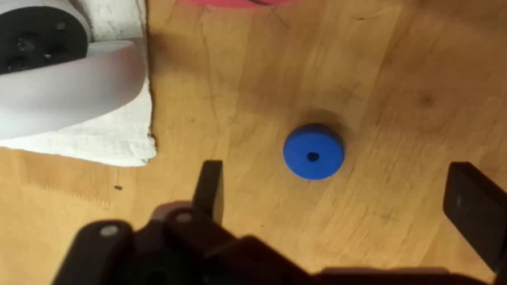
Query: Ignore everything else; how wide is the blue disc at (314, 148)?
(1) 0.037 metres (2) 0.081 metres (3) 0.017 metres
Result: (1) 0.037 metres
Query: depth from camera for the controller at (35, 80)
(1) 0.077 metres (2) 0.365 metres (3) 0.168 metres
Result: (3) 0.168 metres
